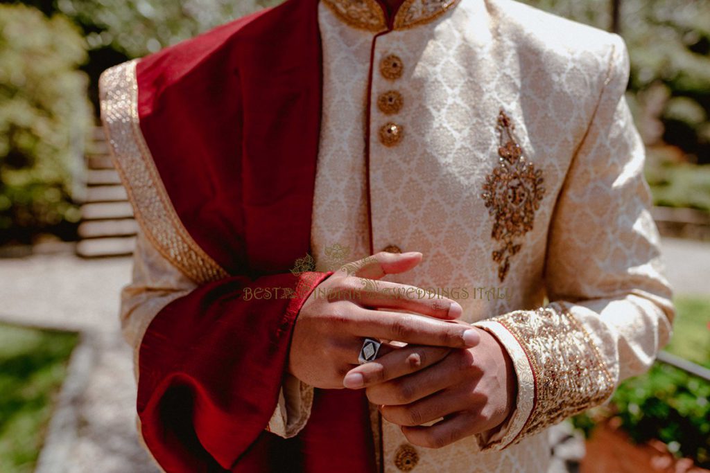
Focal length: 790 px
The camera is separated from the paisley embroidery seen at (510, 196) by 863 mm.
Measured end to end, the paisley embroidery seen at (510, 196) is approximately 187 mm.
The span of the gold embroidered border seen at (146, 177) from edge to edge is 40 mm.
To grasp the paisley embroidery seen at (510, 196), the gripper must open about 69 mm.
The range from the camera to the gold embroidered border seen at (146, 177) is 901 mm.
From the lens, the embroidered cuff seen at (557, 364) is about 849 mm away.
